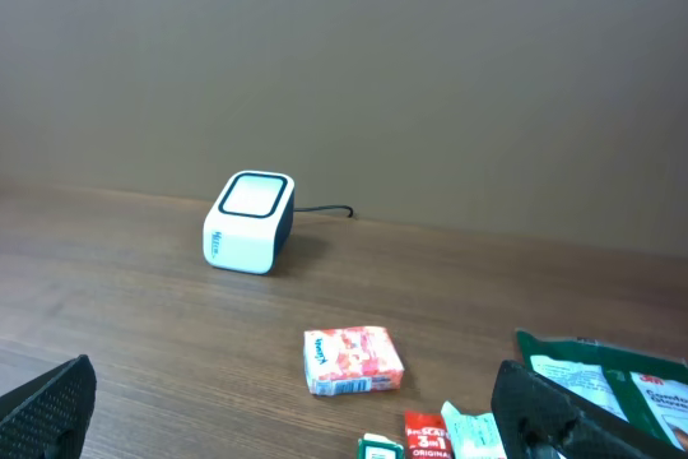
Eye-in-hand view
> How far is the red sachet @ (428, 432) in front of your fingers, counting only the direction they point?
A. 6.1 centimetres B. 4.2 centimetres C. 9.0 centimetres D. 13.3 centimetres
D. 13.3 centimetres
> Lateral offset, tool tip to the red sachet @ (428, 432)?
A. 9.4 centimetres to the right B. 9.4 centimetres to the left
A. 9.4 centimetres to the right
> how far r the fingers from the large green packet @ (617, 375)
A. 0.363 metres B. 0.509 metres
A. 0.363 metres
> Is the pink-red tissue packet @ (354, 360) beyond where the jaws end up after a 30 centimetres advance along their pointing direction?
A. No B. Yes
A. No
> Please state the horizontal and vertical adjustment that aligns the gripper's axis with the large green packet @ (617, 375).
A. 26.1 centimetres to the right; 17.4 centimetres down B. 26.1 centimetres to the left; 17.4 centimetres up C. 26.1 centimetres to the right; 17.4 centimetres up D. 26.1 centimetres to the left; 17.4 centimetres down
A. 26.1 centimetres to the right; 17.4 centimetres down
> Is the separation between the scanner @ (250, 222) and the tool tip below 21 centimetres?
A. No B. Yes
A. No
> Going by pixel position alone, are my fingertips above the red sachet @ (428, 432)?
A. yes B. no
A. yes
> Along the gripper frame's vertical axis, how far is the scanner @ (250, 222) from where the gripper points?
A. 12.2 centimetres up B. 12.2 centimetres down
B. 12.2 centimetres down
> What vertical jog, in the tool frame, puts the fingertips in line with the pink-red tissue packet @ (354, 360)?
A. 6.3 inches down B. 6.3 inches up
A. 6.3 inches down
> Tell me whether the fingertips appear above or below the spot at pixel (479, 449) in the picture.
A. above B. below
A. above
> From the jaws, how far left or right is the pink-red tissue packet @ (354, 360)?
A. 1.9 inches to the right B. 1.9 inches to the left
A. 1.9 inches to the right
